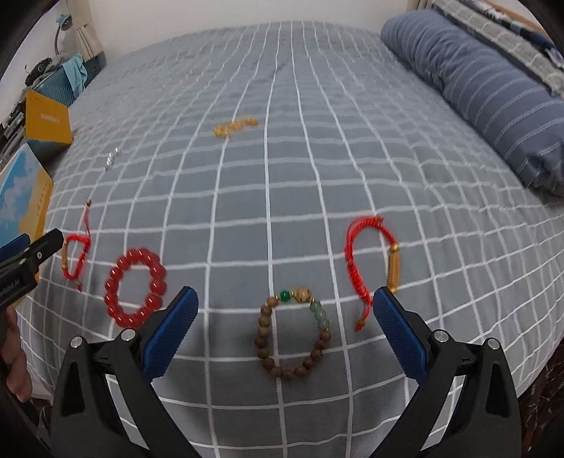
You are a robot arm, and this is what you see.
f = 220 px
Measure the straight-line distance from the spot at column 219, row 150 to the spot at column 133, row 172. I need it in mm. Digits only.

122

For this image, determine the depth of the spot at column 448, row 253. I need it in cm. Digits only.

17.4

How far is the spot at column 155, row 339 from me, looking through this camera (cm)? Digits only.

6.3

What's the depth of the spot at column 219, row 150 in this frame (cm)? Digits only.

23.5

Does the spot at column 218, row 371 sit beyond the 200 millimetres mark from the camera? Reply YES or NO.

NO.

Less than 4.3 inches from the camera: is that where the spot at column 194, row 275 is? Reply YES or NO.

NO.

